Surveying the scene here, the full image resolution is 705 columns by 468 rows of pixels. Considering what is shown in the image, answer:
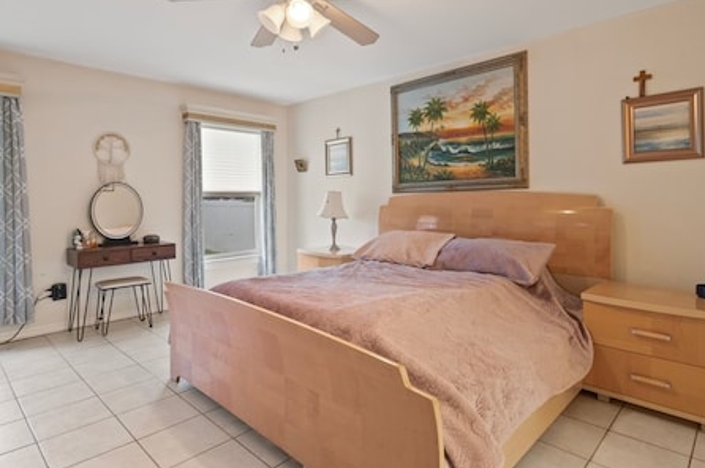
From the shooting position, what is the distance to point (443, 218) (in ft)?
11.6

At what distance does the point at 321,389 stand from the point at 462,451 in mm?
579

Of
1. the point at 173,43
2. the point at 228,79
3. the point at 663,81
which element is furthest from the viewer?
the point at 228,79

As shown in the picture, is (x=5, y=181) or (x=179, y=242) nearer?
(x=5, y=181)

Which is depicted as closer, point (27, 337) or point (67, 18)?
point (67, 18)

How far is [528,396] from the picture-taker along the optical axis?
1.69 m

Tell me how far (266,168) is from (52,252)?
235 cm

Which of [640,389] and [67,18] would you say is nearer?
[640,389]

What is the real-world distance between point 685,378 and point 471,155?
2.12 meters

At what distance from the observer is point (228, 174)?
489 cm

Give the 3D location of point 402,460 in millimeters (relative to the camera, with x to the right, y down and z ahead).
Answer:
(169, 746, 1360)

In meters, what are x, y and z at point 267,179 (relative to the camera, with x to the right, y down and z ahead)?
(-1.08, -0.73, 5.08)

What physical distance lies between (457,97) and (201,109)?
9.14ft

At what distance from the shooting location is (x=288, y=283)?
8.46 ft

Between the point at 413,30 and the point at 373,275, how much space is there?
1858mm

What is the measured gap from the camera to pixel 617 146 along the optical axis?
2.66m

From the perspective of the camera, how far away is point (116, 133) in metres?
3.98

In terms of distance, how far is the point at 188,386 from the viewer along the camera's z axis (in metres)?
2.71

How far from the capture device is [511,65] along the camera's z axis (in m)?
3.11

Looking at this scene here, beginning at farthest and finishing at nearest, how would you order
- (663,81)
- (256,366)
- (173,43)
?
(173,43) → (663,81) → (256,366)

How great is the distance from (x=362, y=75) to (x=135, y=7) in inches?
81.7

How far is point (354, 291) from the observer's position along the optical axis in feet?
7.65

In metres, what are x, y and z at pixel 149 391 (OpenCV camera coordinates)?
(-1.28, 0.98, 2.62)
